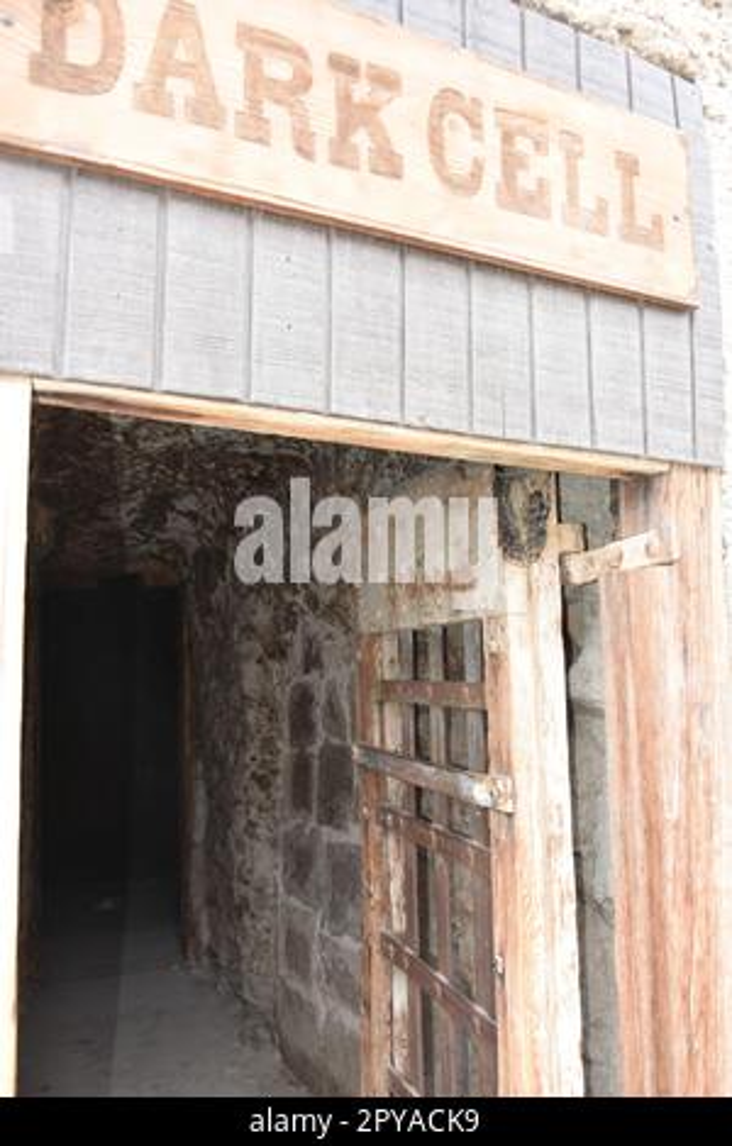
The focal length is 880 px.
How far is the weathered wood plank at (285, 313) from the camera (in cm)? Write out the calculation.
Opposite edges: (290, 222), (289, 408)
True span ≈ 22.9 cm
Apparent span = √((290 - 289)² + (408 - 222)²) = 186 px
Distance from the camera = focal length · true span / apparent span = 880 · 22.9 / 186 = 108.3 cm
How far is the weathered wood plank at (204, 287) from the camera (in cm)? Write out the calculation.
Opposite edges: (206, 202), (201, 395)
True span ≈ 22.8 cm
Apparent span = √((206 - 201)² + (395 - 202)²) = 193 px
Distance from the camera = focal length · true span / apparent span = 880 · 22.8 / 193 = 104.0 cm
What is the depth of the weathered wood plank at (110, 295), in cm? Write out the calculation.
Opposite edges: (117, 183), (110, 383)
True span ≈ 22.5 cm
Apparent span = √((117 - 110)² + (383 - 183)²) = 200 px
Distance from the camera = focal length · true span / apparent span = 880 · 22.5 / 200 = 99.0 cm
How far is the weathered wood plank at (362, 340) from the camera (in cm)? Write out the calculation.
Opposite edges: (367, 239), (366, 418)
True span ≈ 23.1 cm
Apparent span = √((367 - 366)² + (418 - 239)²) = 179 px
Distance from the camera = focal length · true span / apparent span = 880 · 23.1 / 179 = 113.6 cm
